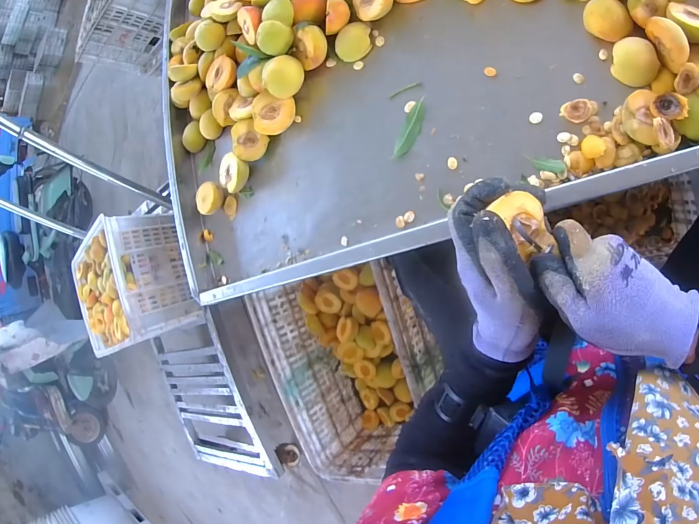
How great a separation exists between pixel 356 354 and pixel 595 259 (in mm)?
775

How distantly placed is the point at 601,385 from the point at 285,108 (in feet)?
1.76

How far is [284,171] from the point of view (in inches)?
22.47

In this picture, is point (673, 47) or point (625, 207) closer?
point (673, 47)

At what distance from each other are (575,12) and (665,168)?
0.746ft

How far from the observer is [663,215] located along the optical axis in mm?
549

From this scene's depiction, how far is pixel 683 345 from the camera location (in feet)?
0.58

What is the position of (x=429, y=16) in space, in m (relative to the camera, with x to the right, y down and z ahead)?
(0.090, -0.325, 0.421)

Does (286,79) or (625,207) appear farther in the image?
(625,207)

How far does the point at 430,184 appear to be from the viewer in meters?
0.45

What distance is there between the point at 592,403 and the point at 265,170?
54.7 cm

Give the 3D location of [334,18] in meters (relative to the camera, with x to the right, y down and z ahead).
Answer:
(-0.038, -0.333, 0.453)

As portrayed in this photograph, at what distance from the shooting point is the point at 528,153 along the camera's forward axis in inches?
15.11

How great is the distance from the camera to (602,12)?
0.28 m

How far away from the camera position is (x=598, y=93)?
331 mm

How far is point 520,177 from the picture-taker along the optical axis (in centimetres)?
39.4

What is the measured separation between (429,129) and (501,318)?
0.27m

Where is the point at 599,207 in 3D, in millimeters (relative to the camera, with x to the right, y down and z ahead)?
(464, -100, 598)

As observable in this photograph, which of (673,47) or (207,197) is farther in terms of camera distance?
(207,197)

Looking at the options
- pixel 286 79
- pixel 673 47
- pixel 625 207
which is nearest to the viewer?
pixel 673 47

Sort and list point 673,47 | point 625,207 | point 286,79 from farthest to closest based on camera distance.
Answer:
point 625,207 > point 286,79 > point 673,47

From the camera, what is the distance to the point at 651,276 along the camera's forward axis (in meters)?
0.20

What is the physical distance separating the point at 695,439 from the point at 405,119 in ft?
1.49
